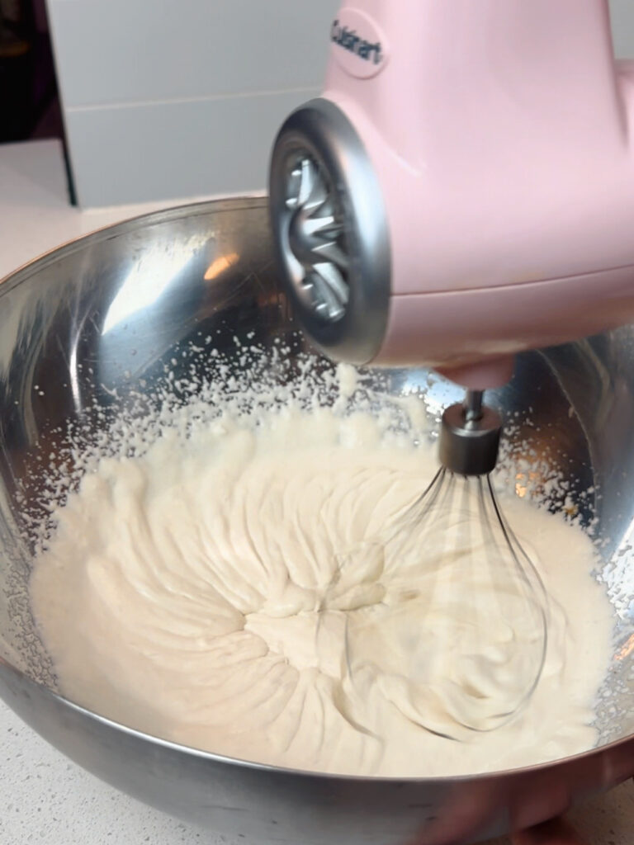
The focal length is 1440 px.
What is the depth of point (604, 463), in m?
0.641
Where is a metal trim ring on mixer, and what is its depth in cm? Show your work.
Location: (330, 233)
Opposite edges: (308, 103), (353, 361)
Size in the image = sqrt((353 - 308)^2 + (361 - 103)^2) = 262 px
Real size: about 8.2 cm
Distance = focal length * real size / size in the image = 1440 * 8.2 / 262 = 45.1 cm
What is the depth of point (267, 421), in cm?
69.1
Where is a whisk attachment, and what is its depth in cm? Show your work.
Location: (448, 594)
Opposite edges: (437, 734), (470, 391)
Size in the image = sqrt((470 - 437)^2 + (734 - 391)^2) = 345 px
Real size: about 14.2 cm
Distance = focal length * real size / size in the image = 1440 * 14.2 / 345 = 59.3 cm
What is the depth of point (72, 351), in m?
0.658
